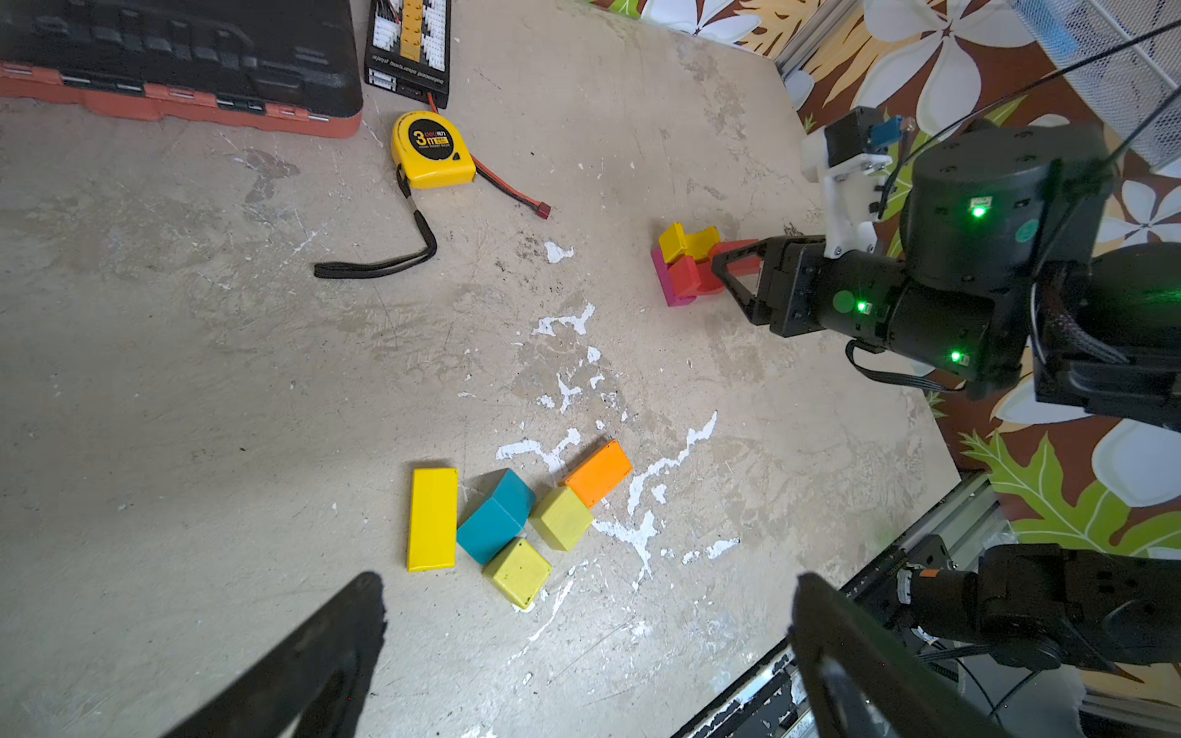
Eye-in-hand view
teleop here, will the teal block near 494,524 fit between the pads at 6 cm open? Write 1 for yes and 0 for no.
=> 1
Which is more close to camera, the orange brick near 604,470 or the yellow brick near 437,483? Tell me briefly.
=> Closer: the yellow brick
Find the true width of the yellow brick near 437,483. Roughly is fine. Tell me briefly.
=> Just about 3 cm.
